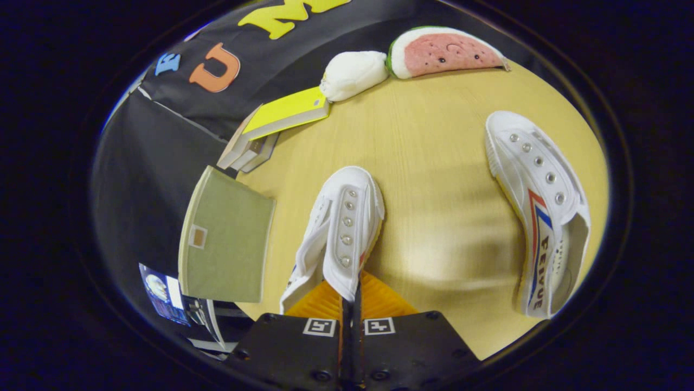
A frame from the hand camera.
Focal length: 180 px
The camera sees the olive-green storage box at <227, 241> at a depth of 24 centimetres.
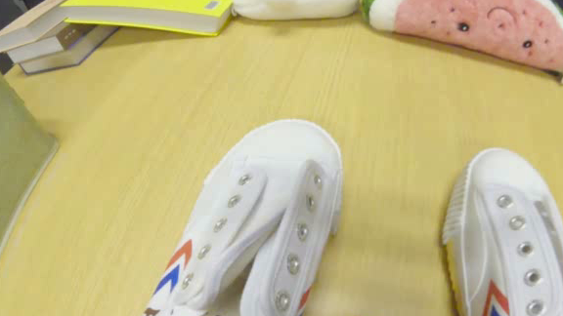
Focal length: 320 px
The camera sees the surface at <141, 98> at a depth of 34 centimetres.
